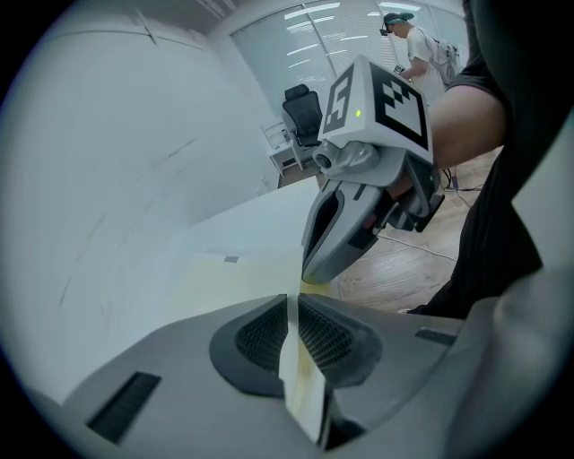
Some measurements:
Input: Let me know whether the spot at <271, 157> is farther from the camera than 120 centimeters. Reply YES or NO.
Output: YES
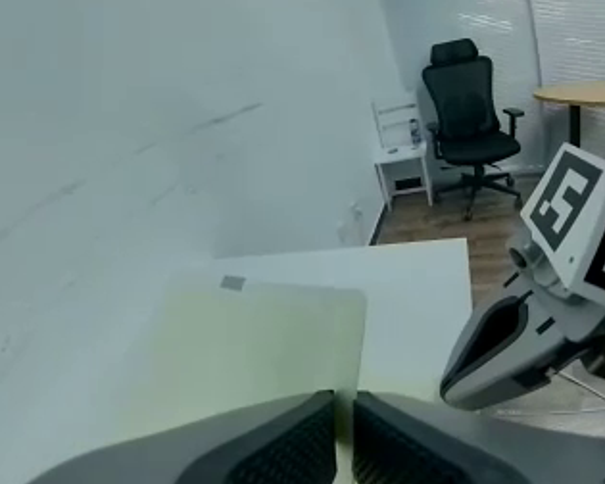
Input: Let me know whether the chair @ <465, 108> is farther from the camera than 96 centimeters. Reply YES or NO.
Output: YES
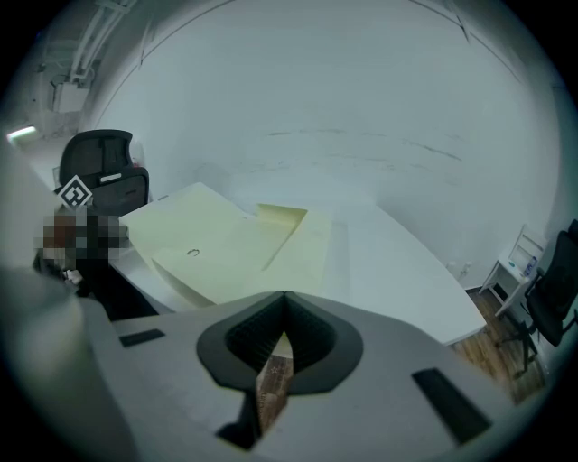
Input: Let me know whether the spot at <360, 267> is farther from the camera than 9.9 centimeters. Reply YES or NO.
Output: YES
